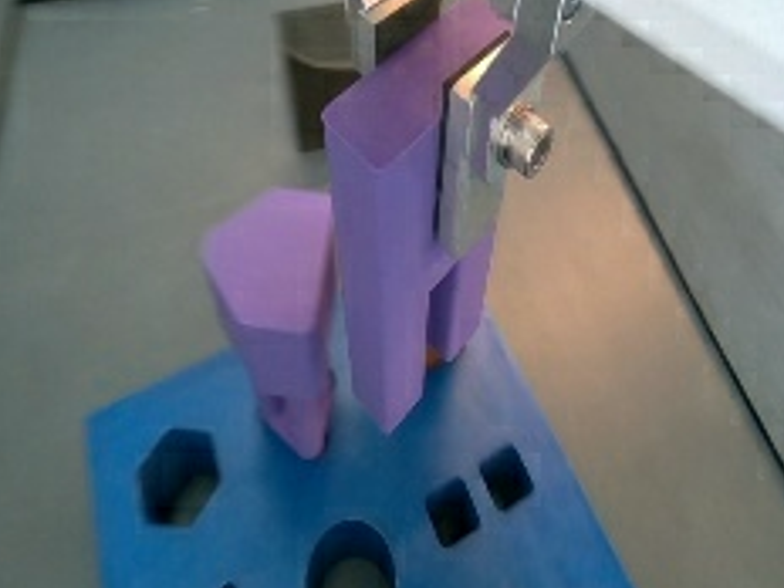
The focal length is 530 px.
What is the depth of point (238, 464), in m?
0.274
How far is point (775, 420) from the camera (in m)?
0.340
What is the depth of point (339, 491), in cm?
27.0
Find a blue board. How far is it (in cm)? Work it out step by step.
Location: (505, 582)
Opposite edges: (99, 522), (596, 522)
Apparent span = 596 - 99 = 497 px
True span ≈ 24.8 cm
Depth = focal length · true span / apparent span = 530 · 24.8 / 497 = 26.4 cm
